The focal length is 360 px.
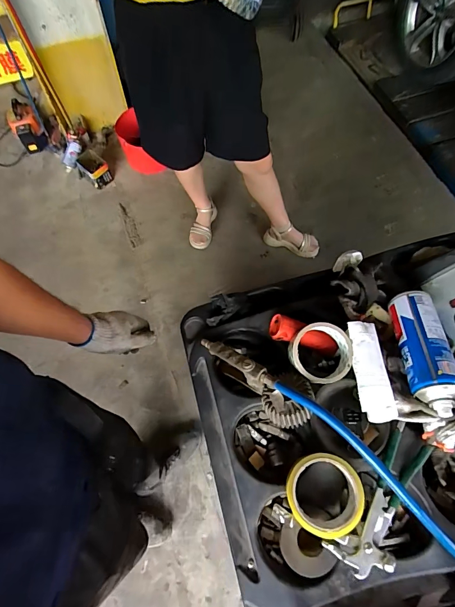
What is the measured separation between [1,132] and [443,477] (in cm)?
249.5

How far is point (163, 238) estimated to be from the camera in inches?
69.77

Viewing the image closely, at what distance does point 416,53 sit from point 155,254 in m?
1.885

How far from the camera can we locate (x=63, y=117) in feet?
6.118

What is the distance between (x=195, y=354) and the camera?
60.4 centimetres

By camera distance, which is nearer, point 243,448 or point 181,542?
point 243,448

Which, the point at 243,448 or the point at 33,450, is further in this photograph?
the point at 243,448

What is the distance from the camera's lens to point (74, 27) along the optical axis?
5.123ft

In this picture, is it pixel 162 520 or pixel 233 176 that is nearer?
pixel 162 520

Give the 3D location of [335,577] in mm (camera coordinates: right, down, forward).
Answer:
(143, 365, 474)

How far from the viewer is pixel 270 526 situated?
0.509 metres

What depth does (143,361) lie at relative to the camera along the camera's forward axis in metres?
1.410

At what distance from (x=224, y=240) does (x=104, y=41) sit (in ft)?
3.224

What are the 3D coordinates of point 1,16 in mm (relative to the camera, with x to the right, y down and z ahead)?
(-1064, -1356, 1676)

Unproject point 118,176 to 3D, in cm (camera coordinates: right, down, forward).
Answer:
(-58.5, -67.8, 190.2)

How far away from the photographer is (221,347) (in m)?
0.564

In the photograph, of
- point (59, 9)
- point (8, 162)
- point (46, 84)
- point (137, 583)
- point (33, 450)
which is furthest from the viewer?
point (8, 162)

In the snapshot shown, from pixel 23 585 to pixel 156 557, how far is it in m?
1.018

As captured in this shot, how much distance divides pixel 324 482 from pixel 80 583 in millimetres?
351

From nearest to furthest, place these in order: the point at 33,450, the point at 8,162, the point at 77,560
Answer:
the point at 33,450, the point at 77,560, the point at 8,162

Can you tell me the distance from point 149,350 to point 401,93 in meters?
1.996

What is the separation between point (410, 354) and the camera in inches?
20.18

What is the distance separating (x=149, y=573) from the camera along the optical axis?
1101 millimetres
